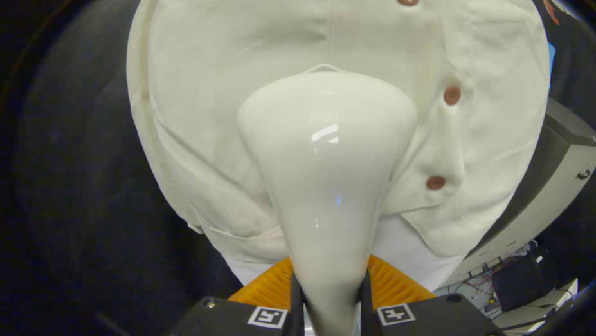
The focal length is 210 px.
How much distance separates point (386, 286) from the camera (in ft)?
0.285

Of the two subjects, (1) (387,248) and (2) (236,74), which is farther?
(1) (387,248)

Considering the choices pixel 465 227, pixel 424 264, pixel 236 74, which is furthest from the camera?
pixel 424 264

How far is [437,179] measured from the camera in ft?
0.461

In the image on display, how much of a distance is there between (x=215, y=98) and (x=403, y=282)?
0.167 m

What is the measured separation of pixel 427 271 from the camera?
0.211m

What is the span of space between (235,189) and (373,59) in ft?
0.462

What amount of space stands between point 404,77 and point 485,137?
3.62 inches

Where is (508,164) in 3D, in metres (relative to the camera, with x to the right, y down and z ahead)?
(0.198, -0.005, 0.124)

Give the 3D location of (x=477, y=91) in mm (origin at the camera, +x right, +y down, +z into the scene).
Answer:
(122, -64, 98)

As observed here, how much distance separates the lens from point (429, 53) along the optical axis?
8.9 centimetres

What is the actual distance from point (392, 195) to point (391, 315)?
0.382 ft

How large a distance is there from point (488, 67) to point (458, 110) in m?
0.050

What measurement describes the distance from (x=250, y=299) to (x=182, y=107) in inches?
5.55

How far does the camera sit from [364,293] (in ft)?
0.273

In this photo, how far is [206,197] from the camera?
6.74 inches

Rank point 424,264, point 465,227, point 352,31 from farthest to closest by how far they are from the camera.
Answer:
point 424,264, point 465,227, point 352,31

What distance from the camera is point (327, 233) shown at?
9.5 centimetres

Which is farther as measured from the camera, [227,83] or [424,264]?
[424,264]

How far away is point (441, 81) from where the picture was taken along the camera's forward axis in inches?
3.90

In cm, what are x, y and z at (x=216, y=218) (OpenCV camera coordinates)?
(-8.0, 5.4, 18.7)

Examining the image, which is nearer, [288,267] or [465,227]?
[288,267]

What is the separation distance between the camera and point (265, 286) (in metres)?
0.099
